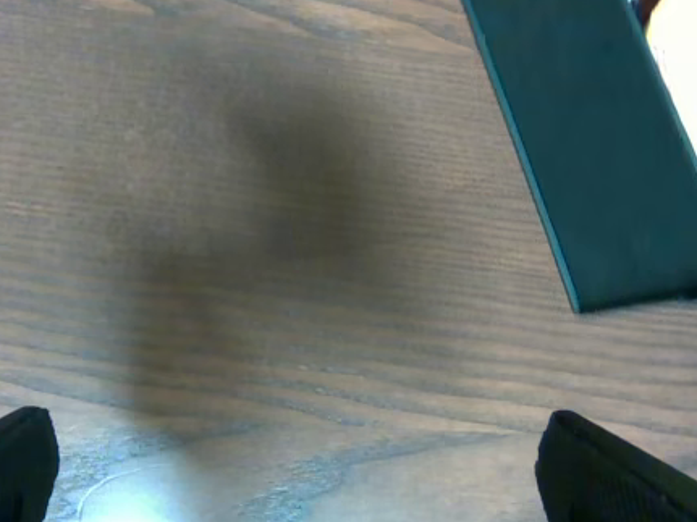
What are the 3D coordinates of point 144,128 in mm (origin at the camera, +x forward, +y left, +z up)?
(223, 90, 59)

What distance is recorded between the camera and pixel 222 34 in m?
0.24

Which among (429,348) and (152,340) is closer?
(152,340)

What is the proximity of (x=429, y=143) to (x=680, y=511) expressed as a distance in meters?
0.21

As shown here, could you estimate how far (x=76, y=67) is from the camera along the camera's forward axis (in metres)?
0.22

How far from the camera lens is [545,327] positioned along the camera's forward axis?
24.5 centimetres

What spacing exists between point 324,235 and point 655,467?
16.9 centimetres

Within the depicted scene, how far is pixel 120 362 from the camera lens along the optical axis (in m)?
0.20

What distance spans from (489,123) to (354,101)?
0.07m

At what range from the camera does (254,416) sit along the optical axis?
208 millimetres

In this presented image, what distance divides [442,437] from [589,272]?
96mm

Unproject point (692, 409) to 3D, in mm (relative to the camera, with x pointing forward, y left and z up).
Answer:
(253, -154, -67)

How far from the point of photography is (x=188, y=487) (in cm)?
19.7

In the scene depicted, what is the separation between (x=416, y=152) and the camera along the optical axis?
250mm

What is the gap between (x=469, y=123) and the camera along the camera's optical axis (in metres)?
0.26

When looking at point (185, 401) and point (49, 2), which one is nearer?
point (185, 401)

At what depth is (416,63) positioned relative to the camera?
26.2 cm

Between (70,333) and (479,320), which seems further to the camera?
(479,320)

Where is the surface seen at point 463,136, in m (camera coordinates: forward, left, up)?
(0.258, -0.054, 0.060)

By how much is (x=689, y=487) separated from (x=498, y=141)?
212mm

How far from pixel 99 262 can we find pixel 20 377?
0.174 ft
